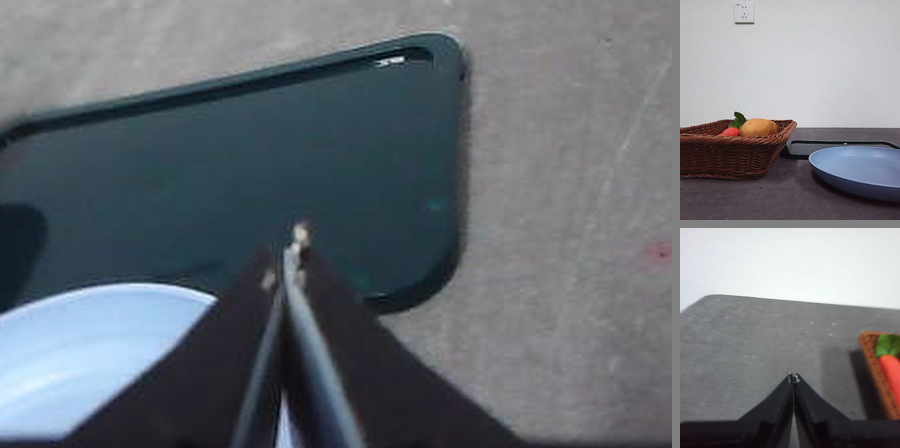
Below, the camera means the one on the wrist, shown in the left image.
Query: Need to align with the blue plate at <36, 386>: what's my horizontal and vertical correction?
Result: 9 cm to the left and 14 cm down in the end effector's frame.
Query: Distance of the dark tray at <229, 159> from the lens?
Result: 40 cm from the camera.
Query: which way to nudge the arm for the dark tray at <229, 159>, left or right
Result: I'd say left.
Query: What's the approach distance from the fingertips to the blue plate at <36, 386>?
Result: 15 cm along the approach axis.
